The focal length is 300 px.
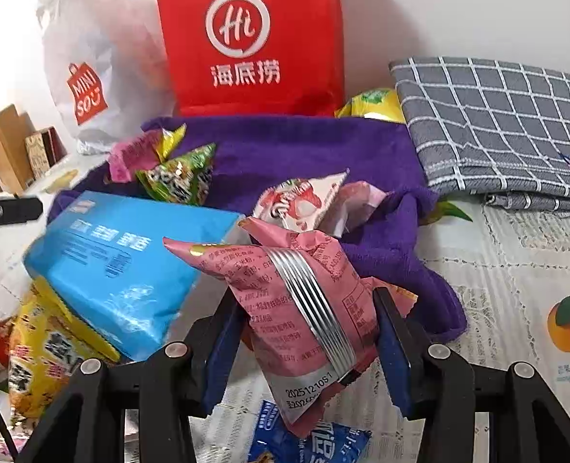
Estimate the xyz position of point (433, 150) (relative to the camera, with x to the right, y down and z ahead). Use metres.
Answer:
(0.133, -0.072, 0.238)

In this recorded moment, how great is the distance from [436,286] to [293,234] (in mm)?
98

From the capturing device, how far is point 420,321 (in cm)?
15.0

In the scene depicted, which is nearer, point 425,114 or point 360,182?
point 360,182

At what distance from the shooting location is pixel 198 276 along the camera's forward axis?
0.130 meters

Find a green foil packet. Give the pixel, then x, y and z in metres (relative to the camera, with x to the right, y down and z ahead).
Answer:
(181, 178), at (-0.086, -0.043, 0.235)

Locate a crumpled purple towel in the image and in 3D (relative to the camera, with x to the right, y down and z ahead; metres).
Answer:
(302,154), at (0.019, -0.084, 0.320)

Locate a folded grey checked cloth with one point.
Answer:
[511, 130]

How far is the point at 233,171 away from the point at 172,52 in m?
0.199

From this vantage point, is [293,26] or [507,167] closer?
[507,167]

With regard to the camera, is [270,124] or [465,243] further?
[270,124]

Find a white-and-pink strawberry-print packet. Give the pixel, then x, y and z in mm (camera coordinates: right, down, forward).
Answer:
[302,203], at (12, -20, 206)

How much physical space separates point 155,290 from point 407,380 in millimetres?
106

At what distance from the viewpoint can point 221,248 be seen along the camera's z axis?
10.2 centimetres

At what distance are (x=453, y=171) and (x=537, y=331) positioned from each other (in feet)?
0.486

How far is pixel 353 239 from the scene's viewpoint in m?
0.210

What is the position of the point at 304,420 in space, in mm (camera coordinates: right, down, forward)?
(6, 77, 105)

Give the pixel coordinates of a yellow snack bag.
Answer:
(45, 358)

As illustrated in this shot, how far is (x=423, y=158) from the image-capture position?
0.241 metres

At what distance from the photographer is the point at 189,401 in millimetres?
64

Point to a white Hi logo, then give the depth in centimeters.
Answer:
[254,23], 27.9 centimeters

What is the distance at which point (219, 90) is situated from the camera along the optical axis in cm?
35.1

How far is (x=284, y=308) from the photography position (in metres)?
0.088
